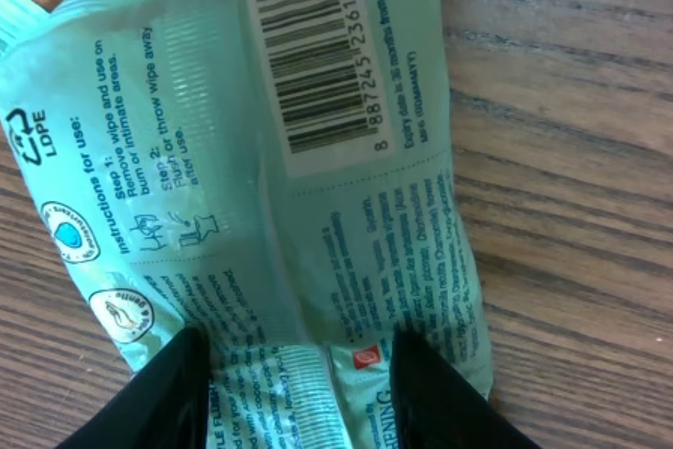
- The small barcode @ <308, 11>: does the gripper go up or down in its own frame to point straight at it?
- The gripper should go up.
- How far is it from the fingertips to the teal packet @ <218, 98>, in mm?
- I'd put it at 52 mm.
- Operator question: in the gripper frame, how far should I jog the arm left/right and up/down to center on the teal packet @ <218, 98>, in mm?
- The gripper should go 16 mm left and 49 mm up.
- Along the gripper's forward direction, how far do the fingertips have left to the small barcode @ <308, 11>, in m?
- 0.011 m along the approach axis.
